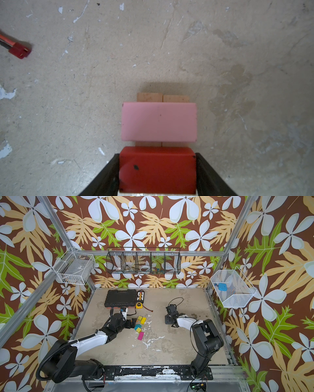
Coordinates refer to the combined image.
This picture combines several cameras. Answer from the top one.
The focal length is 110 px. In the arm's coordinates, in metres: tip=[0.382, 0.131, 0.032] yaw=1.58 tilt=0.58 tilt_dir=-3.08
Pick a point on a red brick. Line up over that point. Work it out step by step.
Red brick: pixel (157, 169)
Spot straight below the gripper: (155, 160)
Offset right in the picture ~ 0.001 m
Offset up in the picture ~ -0.002 m
Picture right, in the arm's axes = (cos(yaw), sin(yaw)) = (cos(1.58), sin(1.58)) = (-0.009, 1.000)
Picture up, in the arm's axes = (-sin(yaw), cos(yaw)) = (-1.000, -0.009)
Move = offset right * picture right + offset up * picture up = 0.001 * (-0.009, 1.000) + (-0.002) * (-1.000, -0.009) = (0.002, 0.001) m
New position = tip + move = (0.382, 0.131) + (0.002, 0.001) = (0.384, 0.132) m
Distance to move = sqrt(0.002**2 + 0.001**2) = 0.002 m
Lined up already (within 0.02 m)? 0.002 < 0.02, so yes
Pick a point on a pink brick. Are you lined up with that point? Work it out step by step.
Pink brick: pixel (158, 121)
Spot straight below the gripper: (155, 160)
Offset right in the picture ~ 0.002 m
Offset up in the picture ~ 0.031 m
Picture right, in the arm's axes = (cos(yaw), sin(yaw)) = (cos(1.58), sin(1.58)) = (-0.009, 1.000)
Picture up, in the arm's axes = (-sin(yaw), cos(yaw)) = (-1.000, -0.009)
Move = offset right * picture right + offset up * picture up = 0.002 * (-0.009, 1.000) + 0.031 * (-1.000, -0.009) = (-0.031, 0.002) m
New position = tip + move = (0.382, 0.131) + (-0.031, 0.002) = (0.351, 0.133) m
Distance to move = sqrt((-0.031)**2 + 0.002**2) = 0.031 m
Lined up (within 0.02 m)? 0.031 >= 0.02, so no
